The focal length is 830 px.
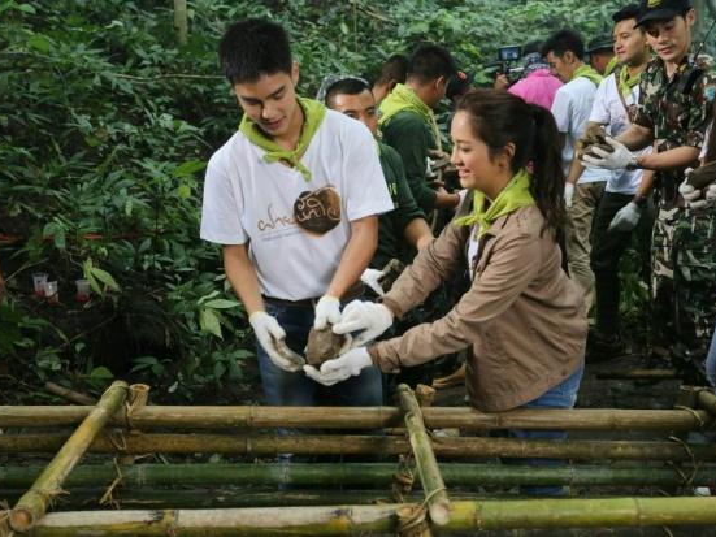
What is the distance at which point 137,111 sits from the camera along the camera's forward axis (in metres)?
6.23

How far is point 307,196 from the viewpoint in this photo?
2.51 m

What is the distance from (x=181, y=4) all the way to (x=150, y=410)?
511 cm

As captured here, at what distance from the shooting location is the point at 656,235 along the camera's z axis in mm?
3876

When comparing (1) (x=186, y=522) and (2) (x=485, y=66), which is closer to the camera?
(1) (x=186, y=522)

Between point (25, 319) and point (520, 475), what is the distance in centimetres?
259

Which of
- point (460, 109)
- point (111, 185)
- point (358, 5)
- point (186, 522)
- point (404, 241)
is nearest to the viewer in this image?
point (186, 522)

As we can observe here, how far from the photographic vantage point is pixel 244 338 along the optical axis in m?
4.83

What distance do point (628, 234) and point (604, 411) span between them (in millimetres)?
2344

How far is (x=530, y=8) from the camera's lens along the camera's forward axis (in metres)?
10.9

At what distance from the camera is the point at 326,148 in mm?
2517

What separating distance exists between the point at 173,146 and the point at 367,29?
397cm

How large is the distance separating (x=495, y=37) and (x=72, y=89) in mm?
6257

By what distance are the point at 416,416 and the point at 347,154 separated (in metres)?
0.82

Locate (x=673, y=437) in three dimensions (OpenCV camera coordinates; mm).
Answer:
(947, 506, 2482)

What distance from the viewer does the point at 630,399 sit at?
4325 millimetres

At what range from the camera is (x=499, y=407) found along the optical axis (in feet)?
7.84

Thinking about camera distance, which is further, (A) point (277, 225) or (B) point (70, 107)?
(B) point (70, 107)

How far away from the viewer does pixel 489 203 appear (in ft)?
7.90

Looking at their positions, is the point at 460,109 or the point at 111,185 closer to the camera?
the point at 460,109

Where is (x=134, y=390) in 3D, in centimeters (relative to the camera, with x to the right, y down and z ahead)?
(-64, 35, 238)

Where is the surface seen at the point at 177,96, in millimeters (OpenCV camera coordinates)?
(-1436, -1364, 6637)

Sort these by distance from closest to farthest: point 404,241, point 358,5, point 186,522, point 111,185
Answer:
point 186,522 < point 404,241 < point 111,185 < point 358,5
